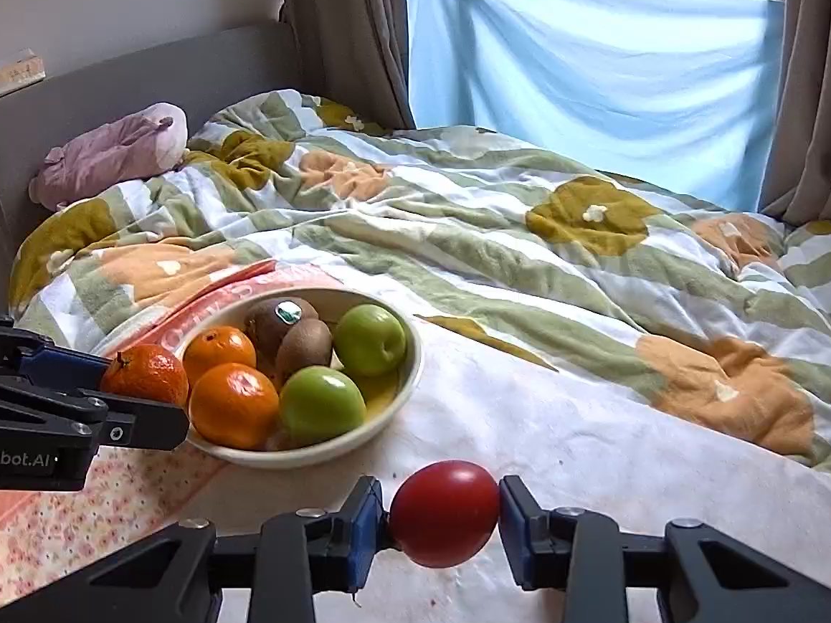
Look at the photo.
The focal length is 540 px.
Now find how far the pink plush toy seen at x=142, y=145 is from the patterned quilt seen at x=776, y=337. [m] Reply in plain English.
The distance separating the patterned quilt seen at x=776, y=337 and the pink plush toy seen at x=142, y=145 is roughly 1.303 m.
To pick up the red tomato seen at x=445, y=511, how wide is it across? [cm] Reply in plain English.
A grasp on the red tomato seen at x=445, y=511 requires a jaw opening of about 2.9 cm.
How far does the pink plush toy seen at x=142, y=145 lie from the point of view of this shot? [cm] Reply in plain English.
The distance between the lens and the pink plush toy seen at x=142, y=145 is 100.4 cm.
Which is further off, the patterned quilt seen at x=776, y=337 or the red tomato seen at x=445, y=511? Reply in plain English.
Checking the patterned quilt seen at x=776, y=337 against the red tomato seen at x=445, y=511, the farther from the camera turns out to be the patterned quilt.
